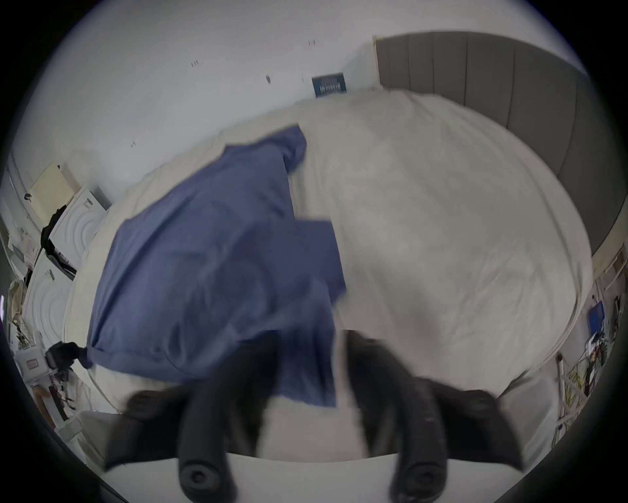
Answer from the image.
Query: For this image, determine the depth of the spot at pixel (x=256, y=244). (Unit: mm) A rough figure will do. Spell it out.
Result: Two hundred eighteen millimetres.
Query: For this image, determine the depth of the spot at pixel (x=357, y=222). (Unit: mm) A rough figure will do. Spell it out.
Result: Two hundred twelve millimetres.
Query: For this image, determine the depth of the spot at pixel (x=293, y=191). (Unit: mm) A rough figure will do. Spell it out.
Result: Two hundred seventy millimetres.
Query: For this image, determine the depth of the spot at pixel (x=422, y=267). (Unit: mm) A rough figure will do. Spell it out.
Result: One hundred sixty-six millimetres.
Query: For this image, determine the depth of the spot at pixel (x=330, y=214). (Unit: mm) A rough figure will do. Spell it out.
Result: Two hundred twenty-eight millimetres.
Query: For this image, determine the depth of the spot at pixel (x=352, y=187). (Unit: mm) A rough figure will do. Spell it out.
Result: Two hundred forty-six millimetres.
